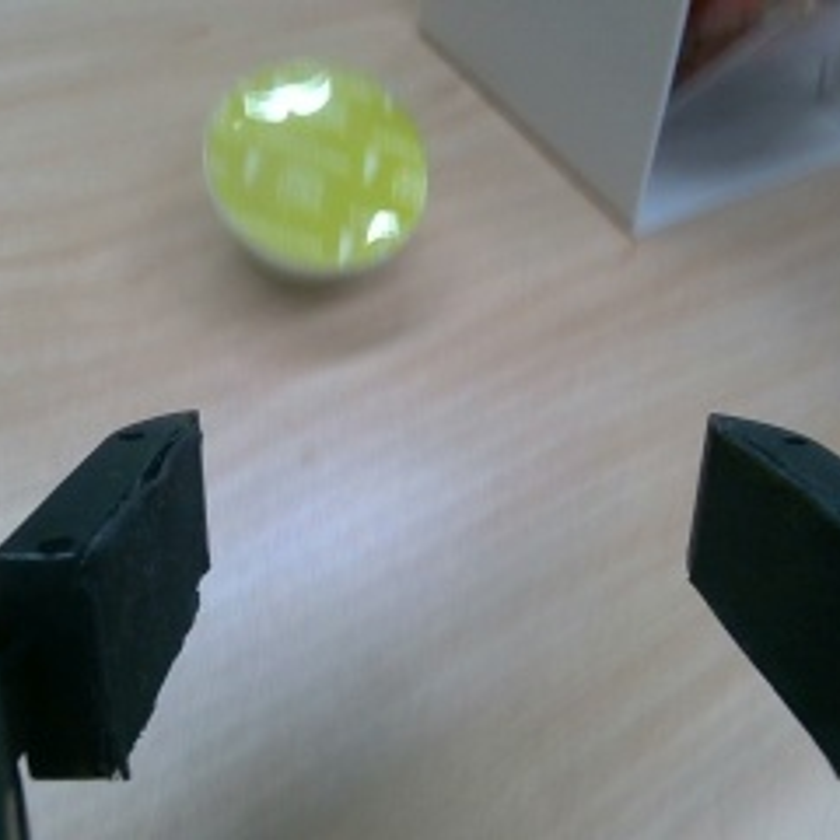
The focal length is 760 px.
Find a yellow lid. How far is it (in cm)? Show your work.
Position in the image: (316, 148)
Endpoints: (235, 86), (398, 249)
Size in the image = sqrt((398 - 235)^2 + (249 - 86)^2) = 231 px
Actual size ≈ 5.7 cm
Distance = focal length * actual size / size in the image = 760 * 5.7 / 231 = 18.8 cm
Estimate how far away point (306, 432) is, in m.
0.173
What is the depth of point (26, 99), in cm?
23.5
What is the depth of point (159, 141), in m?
0.229
